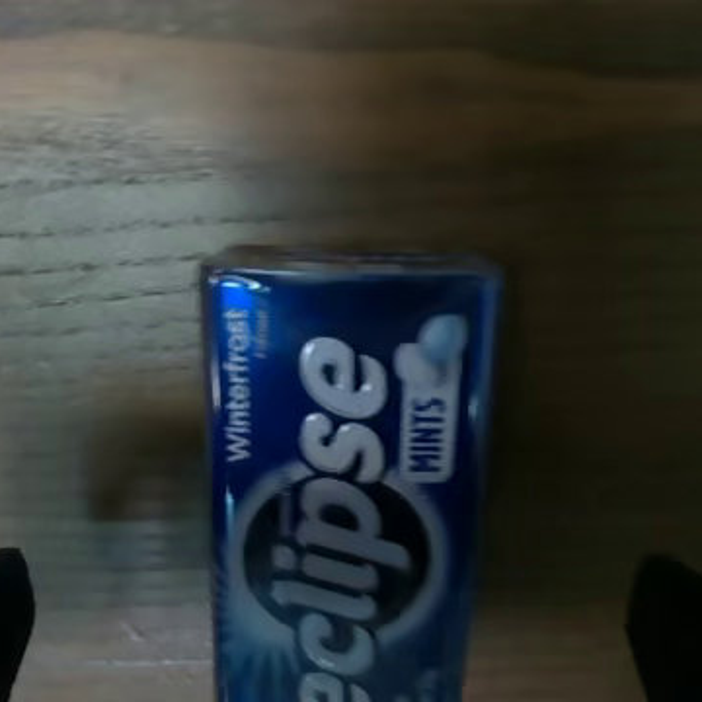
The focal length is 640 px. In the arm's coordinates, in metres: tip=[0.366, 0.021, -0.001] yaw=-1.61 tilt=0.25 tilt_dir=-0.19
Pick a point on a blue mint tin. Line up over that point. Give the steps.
Blue mint tin: pixel (348, 490)
Spot straight below the gripper: (335, 553)
Error right in the picture ≈ 0.001 m
Error up in the picture ≈ 0.017 m
Picture right, in the arm's axes = (cos(yaw), sin(yaw)) = (cos(-1.61), sin(-1.61)) = (-0.039, -0.999)
Picture up, in the arm's axes = (-sin(yaw), cos(yaw)) = (0.999, -0.039)
Move = error right × picture right + error up × picture up = 0.001 × (-0.039, -0.999) + 0.017 × (0.999, -0.039) = (0.017, -0.002) m
New position = tip + move = (0.366, 0.021) + (0.017, -0.002) = (0.383, 0.019) m
Distance to move = √(0.017² + (-0.002)²) = 0.017 m
Lined up before the move (within 0.02 m)? 0.017 < 0.02, so yes
